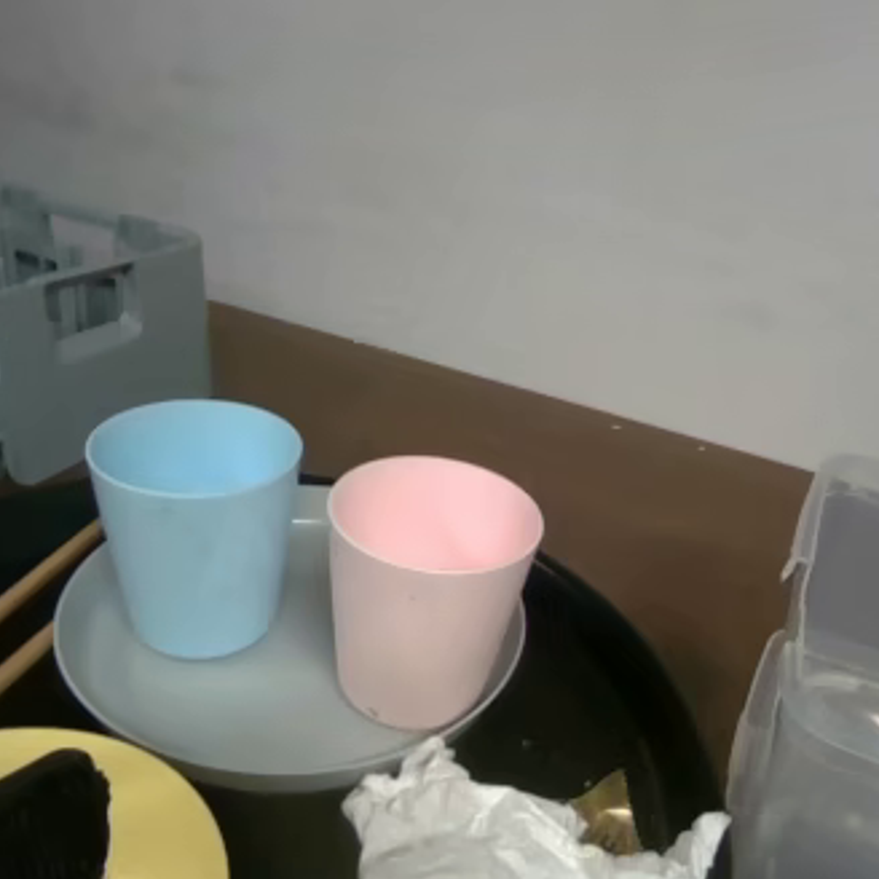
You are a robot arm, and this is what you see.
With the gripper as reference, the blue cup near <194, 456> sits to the left.
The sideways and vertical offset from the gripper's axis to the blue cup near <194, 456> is 13 centimetres to the left and 7 centimetres down.
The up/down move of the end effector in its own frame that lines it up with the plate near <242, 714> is 15 centimetres down.
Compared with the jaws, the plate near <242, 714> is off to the left.
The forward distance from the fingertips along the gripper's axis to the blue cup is 25 centimetres.
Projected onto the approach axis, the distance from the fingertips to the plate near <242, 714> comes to 19 centimetres.
